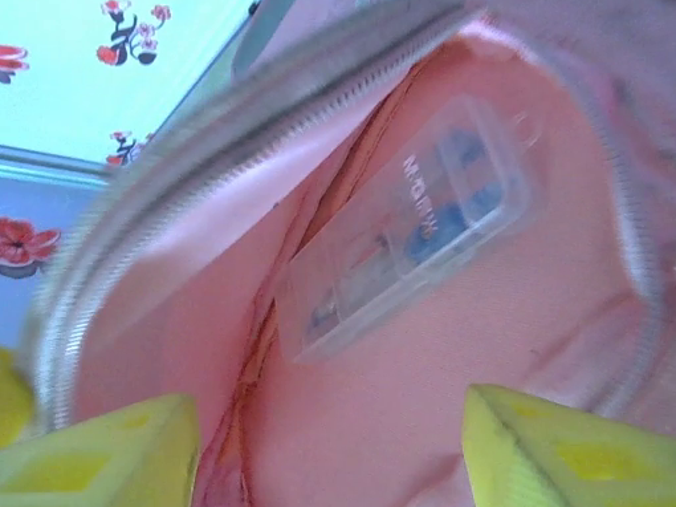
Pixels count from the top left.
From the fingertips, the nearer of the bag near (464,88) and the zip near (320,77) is the zip.
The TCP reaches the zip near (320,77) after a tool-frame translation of 2 mm to the left, 54 mm up and 32 mm forward.
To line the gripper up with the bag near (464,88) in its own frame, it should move 52 mm to the right and 34 mm up.
